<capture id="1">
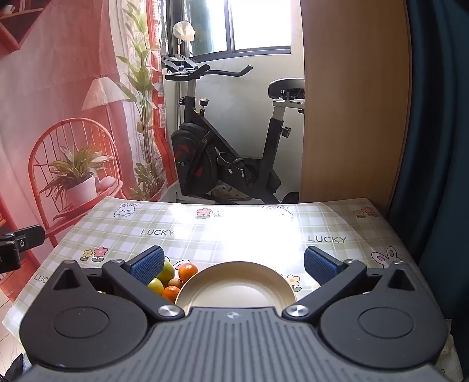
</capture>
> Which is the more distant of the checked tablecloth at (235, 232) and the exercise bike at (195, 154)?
exercise bike
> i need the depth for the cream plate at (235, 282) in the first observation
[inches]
14.8
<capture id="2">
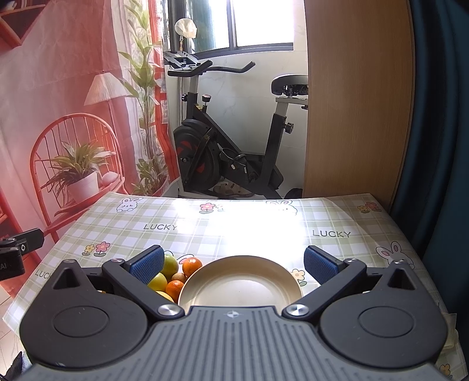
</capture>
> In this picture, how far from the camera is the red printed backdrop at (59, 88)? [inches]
20.6
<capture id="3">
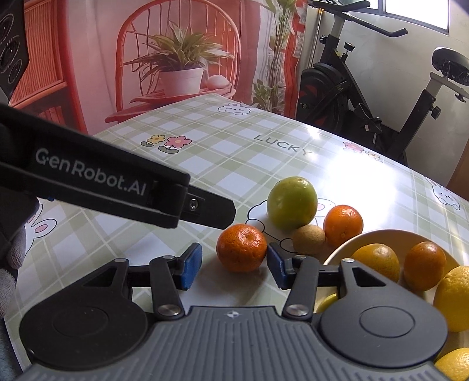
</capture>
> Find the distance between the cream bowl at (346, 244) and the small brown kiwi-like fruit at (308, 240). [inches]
1.2
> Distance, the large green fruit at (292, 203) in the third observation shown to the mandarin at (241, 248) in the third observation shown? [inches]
2.5
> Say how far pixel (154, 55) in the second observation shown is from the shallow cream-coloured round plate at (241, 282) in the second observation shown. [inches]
45.0
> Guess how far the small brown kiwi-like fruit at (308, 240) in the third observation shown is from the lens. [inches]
6.4
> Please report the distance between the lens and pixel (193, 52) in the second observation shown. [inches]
58.0
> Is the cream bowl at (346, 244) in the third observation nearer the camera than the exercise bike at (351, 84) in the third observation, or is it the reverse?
cream bowl
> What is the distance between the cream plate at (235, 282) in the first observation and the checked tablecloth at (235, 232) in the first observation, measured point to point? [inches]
5.9
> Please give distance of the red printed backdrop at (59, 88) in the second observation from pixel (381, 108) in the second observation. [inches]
40.1
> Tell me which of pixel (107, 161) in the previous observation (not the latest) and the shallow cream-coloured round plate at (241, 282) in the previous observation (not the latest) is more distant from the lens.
pixel (107, 161) in the previous observation (not the latest)
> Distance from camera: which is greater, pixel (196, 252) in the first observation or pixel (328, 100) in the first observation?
pixel (328, 100) in the first observation
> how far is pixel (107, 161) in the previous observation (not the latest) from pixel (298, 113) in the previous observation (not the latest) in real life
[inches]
42.1
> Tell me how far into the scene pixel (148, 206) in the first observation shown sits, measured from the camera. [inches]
25.0
